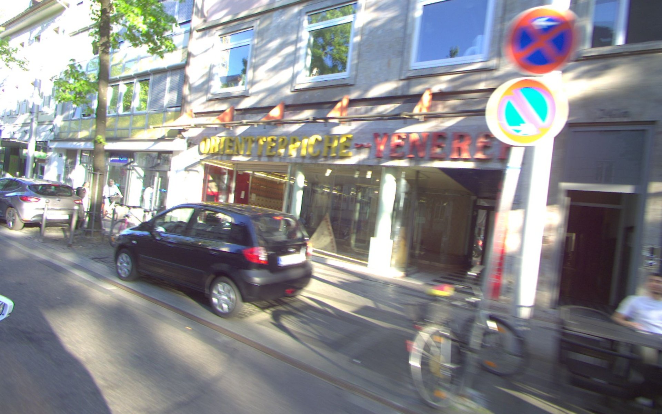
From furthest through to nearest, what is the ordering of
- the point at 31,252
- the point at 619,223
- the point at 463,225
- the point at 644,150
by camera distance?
1. the point at 463,225
2. the point at 619,223
3. the point at 31,252
4. the point at 644,150

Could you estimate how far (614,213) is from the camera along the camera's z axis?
32.1 feet

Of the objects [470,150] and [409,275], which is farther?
[409,275]

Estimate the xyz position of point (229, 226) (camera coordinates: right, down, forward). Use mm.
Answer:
(-1461, 133, 4808)

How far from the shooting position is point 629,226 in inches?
308

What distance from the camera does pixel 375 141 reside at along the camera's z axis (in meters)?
8.94

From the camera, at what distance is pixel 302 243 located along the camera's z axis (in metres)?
5.21

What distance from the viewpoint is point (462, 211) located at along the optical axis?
43.6 feet

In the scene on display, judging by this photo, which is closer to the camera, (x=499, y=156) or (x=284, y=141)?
(x=499, y=156)

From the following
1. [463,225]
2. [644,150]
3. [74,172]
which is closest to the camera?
[644,150]

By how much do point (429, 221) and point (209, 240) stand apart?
10.7 metres

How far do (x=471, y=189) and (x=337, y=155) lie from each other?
4.71 metres

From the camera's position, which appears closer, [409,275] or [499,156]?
[499,156]

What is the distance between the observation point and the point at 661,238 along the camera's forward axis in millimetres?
5926

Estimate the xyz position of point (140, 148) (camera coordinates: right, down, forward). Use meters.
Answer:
(-8.14, -2.78, 14.47)

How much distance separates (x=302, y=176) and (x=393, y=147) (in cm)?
324

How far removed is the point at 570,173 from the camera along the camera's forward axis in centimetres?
678

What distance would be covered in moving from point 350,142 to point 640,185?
6.17 metres

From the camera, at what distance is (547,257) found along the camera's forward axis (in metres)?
6.80

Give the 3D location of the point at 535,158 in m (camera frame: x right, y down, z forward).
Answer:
(2.66, -0.73, 4.46)

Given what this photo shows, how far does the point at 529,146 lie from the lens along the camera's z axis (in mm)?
3067

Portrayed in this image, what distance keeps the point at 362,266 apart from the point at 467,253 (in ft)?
19.6

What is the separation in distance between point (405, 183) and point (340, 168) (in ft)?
9.87
